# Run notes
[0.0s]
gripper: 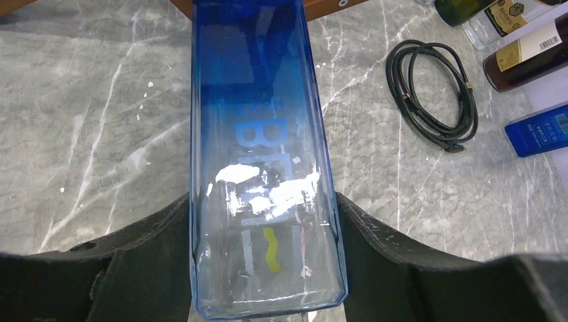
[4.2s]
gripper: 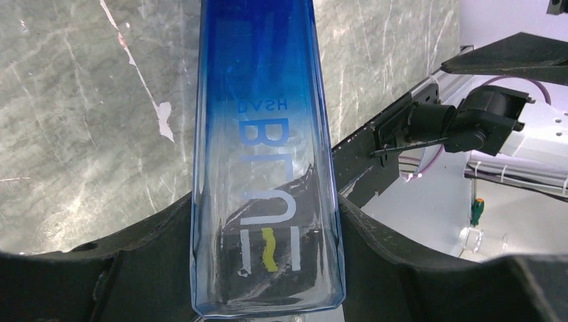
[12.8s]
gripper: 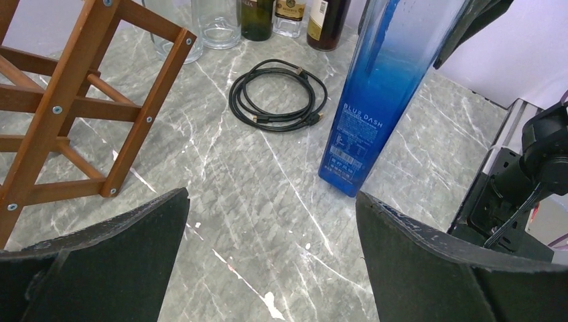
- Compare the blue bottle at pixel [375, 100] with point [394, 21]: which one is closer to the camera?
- Point [394, 21].
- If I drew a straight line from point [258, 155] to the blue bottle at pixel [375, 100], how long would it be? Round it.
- 22 cm.
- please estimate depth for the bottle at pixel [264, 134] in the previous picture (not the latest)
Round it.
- 13 cm.
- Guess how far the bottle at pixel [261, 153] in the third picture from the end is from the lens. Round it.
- 13 cm.
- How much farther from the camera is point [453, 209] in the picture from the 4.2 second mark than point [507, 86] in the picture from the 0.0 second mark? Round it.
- 22 cm.
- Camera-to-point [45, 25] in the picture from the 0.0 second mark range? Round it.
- 20 cm.
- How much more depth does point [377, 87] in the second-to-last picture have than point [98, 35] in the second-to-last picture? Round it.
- 22 cm.
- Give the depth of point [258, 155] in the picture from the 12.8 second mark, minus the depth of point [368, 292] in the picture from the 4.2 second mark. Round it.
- 36 cm.
